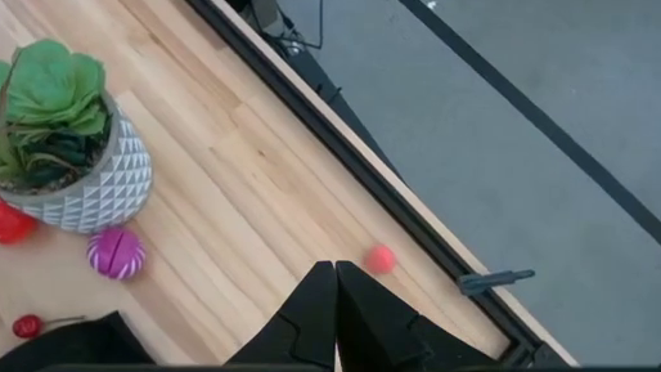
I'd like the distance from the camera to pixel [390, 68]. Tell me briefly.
The estimated depth of pixel [390, 68] from the camera is 1.65 metres.
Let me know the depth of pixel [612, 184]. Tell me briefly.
Pixel [612, 184] sits 1.63 metres from the camera.
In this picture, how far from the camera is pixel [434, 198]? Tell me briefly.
Pixel [434, 198] sits 1.49 metres from the camera.
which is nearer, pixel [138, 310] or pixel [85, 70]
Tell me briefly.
Measured from the camera, the closer of pixel [138, 310] and pixel [85, 70] is pixel [85, 70].
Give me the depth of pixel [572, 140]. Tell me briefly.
In this image, the depth of pixel [572, 140] is roughly 1.67 metres.
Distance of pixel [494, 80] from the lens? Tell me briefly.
From the viewpoint of this photo, pixel [494, 80] is 1.71 metres away.
